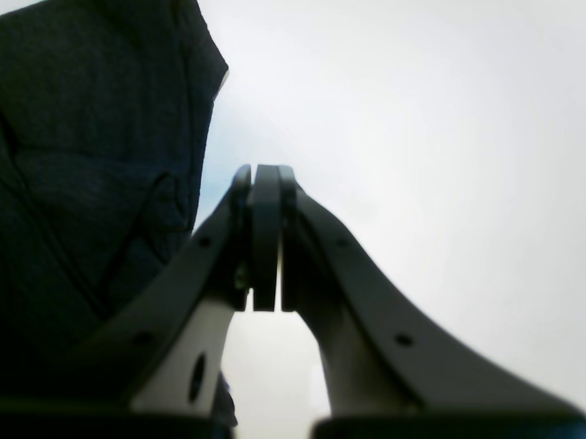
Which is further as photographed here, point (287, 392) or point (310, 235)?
point (287, 392)

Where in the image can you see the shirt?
(32,183)

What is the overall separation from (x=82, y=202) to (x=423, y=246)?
198mm

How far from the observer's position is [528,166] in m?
0.216

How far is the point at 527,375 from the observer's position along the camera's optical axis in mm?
241

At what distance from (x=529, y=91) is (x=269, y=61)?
0.516 ft

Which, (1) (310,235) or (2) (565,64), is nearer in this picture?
(1) (310,235)

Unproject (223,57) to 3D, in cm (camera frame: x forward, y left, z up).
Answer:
(17.4, 3.7, 8.6)

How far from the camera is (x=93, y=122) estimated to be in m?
0.166

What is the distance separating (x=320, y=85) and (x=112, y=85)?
11.0 centimetres

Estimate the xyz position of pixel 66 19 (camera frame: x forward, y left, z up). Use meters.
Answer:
(0.157, 0.112, 0.099)

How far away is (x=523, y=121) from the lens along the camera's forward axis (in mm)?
211

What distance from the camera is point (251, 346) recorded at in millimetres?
201

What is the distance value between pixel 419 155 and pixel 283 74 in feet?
0.301

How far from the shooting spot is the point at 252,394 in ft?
0.677

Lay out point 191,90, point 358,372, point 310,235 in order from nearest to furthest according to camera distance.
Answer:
point 358,372
point 310,235
point 191,90

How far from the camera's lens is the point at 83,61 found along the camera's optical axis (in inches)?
6.34

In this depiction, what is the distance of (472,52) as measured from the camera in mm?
199
